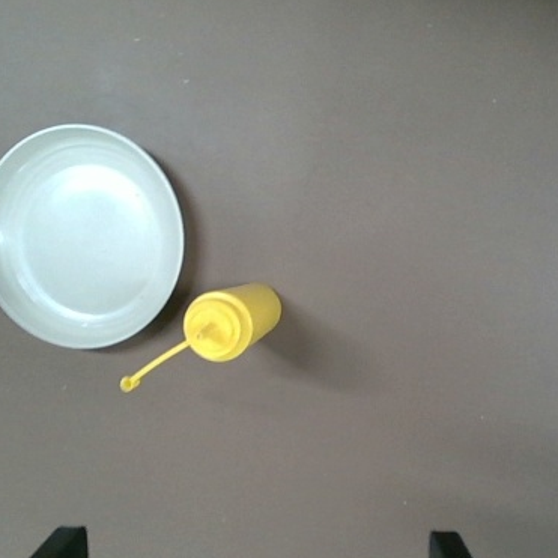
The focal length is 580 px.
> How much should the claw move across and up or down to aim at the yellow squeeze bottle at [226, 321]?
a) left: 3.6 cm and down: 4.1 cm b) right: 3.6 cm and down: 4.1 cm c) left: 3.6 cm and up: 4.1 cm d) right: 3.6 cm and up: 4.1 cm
c) left: 3.6 cm and up: 4.1 cm
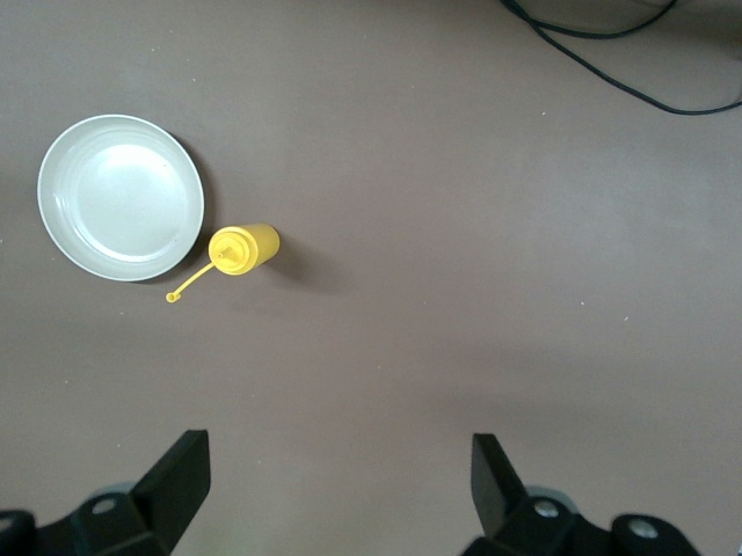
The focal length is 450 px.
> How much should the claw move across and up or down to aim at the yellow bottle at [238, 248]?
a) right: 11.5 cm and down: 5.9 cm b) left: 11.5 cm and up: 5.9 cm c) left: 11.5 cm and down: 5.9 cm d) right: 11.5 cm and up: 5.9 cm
b) left: 11.5 cm and up: 5.9 cm
